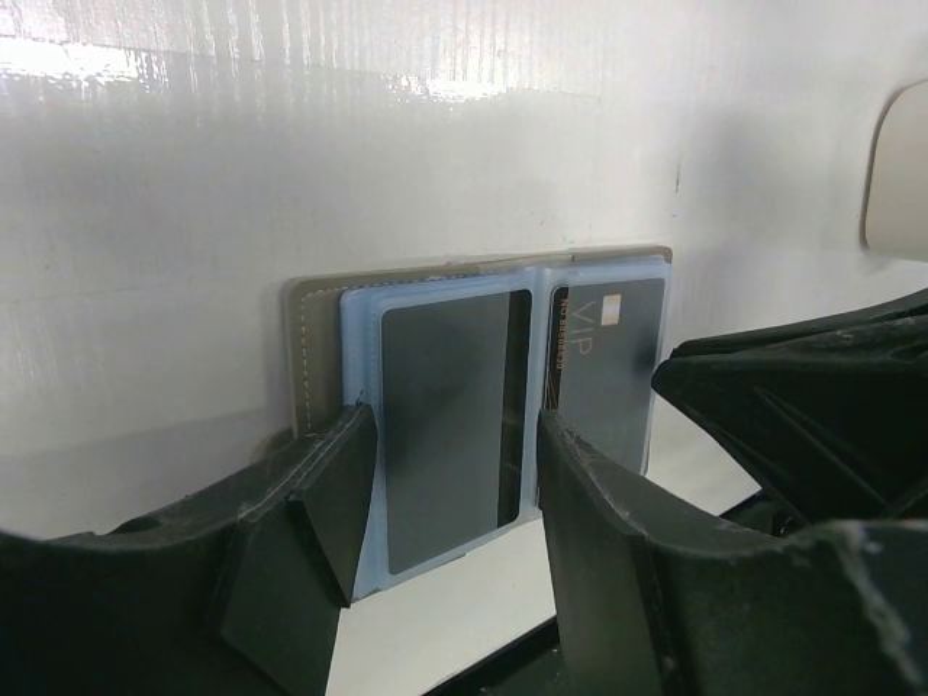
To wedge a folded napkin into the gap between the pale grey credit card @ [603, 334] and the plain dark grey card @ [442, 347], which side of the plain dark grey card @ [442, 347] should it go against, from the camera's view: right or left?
Right.

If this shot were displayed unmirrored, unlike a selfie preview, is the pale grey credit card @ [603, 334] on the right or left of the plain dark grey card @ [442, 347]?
Right.

